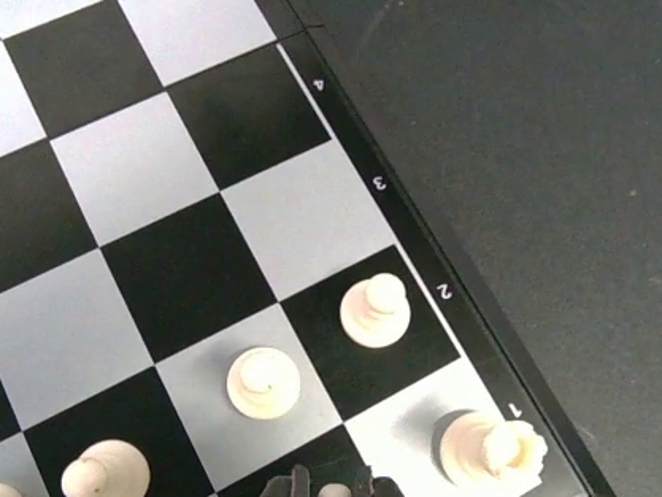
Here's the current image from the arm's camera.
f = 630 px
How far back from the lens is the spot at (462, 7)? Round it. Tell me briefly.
Measured from the camera, the spot at (462, 7) is 8 inches away.
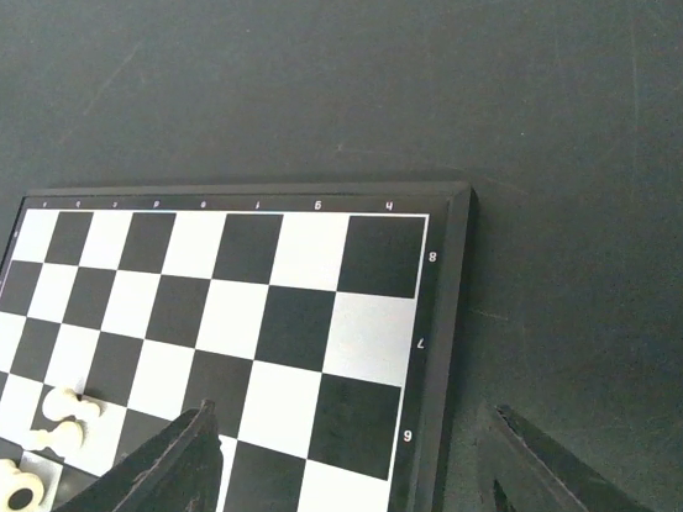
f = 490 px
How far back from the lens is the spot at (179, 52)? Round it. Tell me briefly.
Measured from the camera, the spot at (179, 52) is 12 inches away.
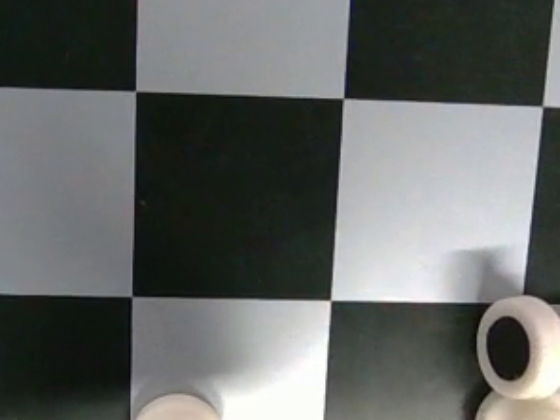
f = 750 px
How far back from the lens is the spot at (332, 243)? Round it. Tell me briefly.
Measured from the camera, the spot at (332, 243) is 5 inches away.
